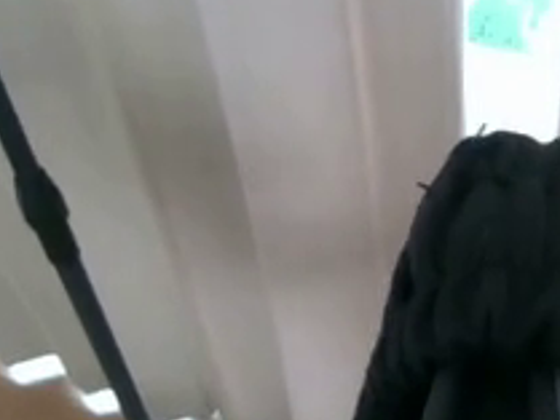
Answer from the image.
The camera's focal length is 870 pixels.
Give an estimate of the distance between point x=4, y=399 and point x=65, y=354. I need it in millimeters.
210 millimeters
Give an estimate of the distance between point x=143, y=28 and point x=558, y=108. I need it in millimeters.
421 millimeters
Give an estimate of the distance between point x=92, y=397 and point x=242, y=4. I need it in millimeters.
1084 millimeters
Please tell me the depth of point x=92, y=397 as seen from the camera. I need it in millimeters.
1698 millimeters
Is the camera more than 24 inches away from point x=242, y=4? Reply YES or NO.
YES
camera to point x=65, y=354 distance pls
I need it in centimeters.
163.1 centimeters
